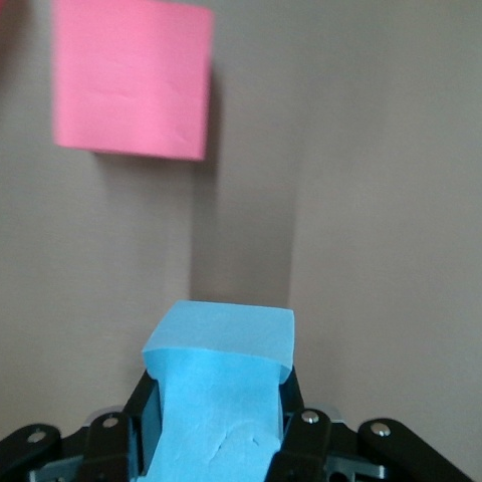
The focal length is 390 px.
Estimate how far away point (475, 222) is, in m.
0.248
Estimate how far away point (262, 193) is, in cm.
22.8
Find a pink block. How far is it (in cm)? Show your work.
Pixel: (133, 64)
Edge pixels: (53, 74), (209, 82)
Apparent size = √((209 − 53)² + (82 − 74)²) = 156 px
Real size ≈ 6.0 cm
Distance = focal length × real size / apparent size = 390 × 6.0 / 156 = 15.0 cm
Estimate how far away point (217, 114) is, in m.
0.216
